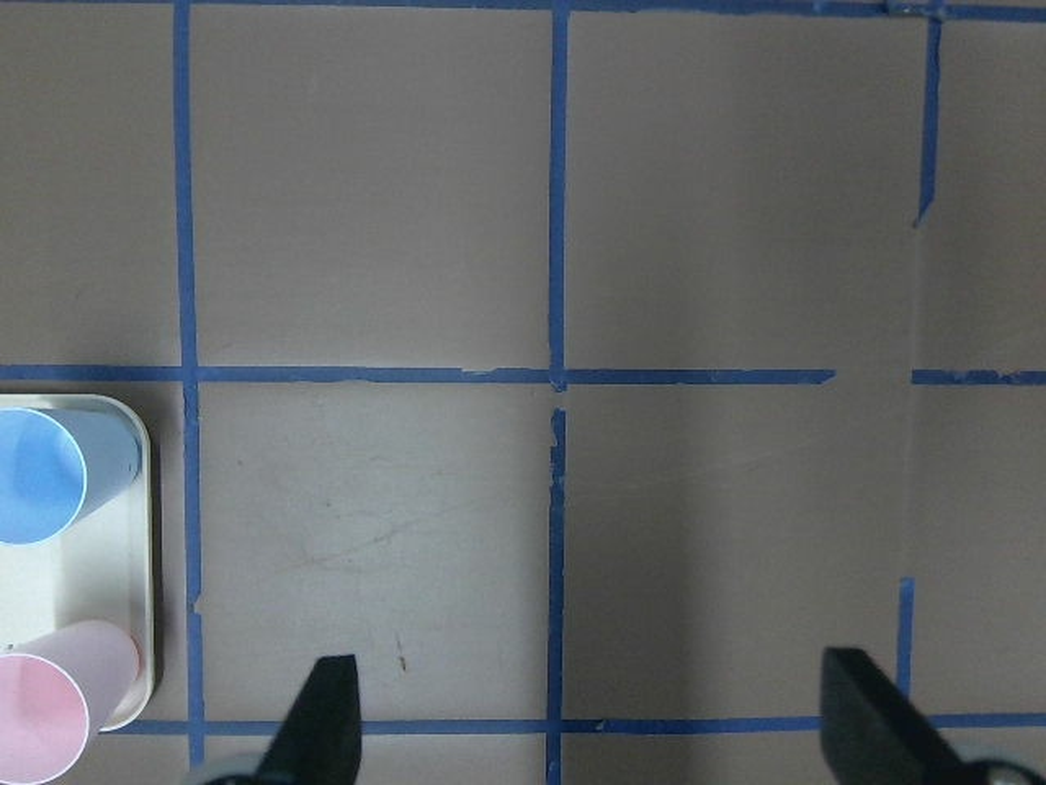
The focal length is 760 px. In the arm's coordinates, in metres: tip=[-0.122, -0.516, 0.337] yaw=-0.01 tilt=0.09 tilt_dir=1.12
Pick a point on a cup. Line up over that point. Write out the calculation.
Cup: at (59, 458)
Spot straight below the gripper: (530, 468)
Gap right in the picture: about -0.301 m
Gap up in the picture: about 0.016 m
Picture right, in the arm's axes = (cos(yaw), sin(yaw)) = (cos(-0.01), sin(-0.01)) = (1.000, -0.010)
Picture up, in the arm's axes = (-sin(yaw), cos(yaw)) = (0.010, 1.000)
Move = gap right * picture right + gap up * picture up = -0.301 * (1.000, -0.010) + 0.016 * (0.010, 1.000) = (-0.301, 0.019) m
New position = tip + move = (-0.122, -0.516) + (-0.301, 0.019) = (-0.423, -0.497) m
Length of the move = sqrt((-0.301)^2 + 0.019^2) = 0.302 m
Lined up before moving (within 0.02 m)? 0.302 >= 0.02, so no
